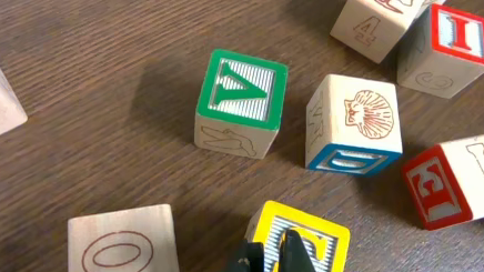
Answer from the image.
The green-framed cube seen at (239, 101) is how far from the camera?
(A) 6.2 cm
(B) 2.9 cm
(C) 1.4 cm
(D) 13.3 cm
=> (D)
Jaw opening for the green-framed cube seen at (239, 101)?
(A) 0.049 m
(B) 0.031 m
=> (B)
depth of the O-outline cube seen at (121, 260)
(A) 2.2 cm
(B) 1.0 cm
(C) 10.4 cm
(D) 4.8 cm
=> (C)
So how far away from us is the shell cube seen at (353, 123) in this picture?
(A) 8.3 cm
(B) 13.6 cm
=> (B)
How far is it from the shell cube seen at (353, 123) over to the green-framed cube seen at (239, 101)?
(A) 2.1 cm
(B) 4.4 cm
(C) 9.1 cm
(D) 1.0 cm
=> (B)
